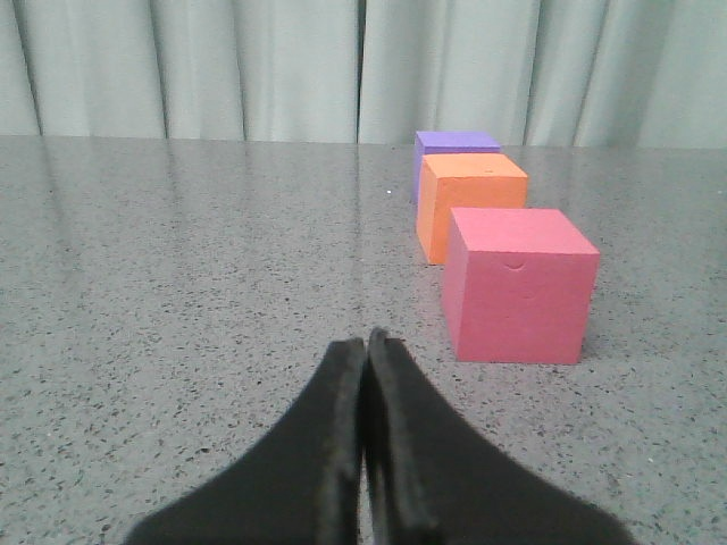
Toward the orange cube at 470,181, the pink cube at 520,267 must move in the image in this vertical direction: up.
The pink cube at 520,267 is the target; the vertical direction the purple cube at 429,142 needs to travel in the image is down.
Distance to the camera of the pink cube at 520,267, compared with the purple cube at 429,142: closer.
